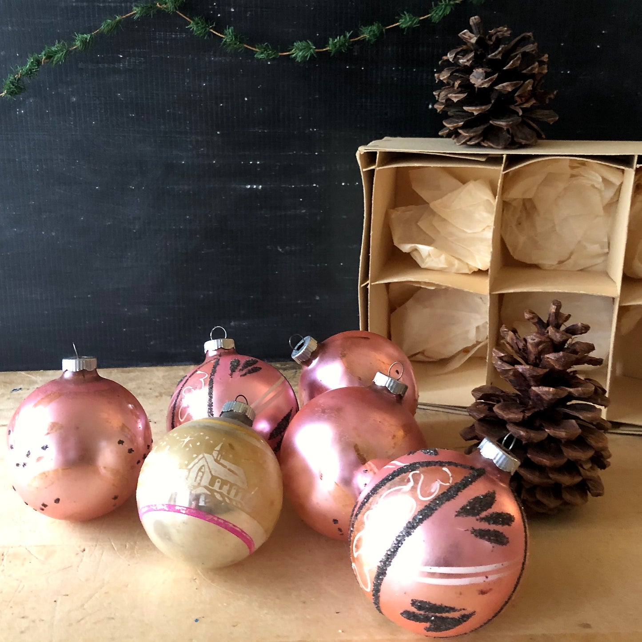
(1) Tell me how far into the scene the pink glass ornament at pixel (440, 540) sits, measured from the camera. I need it in centimetres. No need to be exact. Reply in plain English.
Solution: About 36 centimeters from the camera.
(2) Which sits in front relative to the camera, the cream glass ornament at pixel (210, 490) or point (211, 78)? Reply in plain English.
Solution: That would be the cream glass ornament at pixel (210, 490).
(3) From this vantage point, how far off is the white tissue paper at pixel (560, 213), in centimetres? No need to be exact. Reply in plain English.
Solution: Depth: 54 centimeters.
(4) The pink glass ornament at pixel (440, 540) from the pine cone at pixel (547, 414), distance, in centimetres? No need to be exact. Reply in plain English.
Solution: My estimate is 11 centimeters.
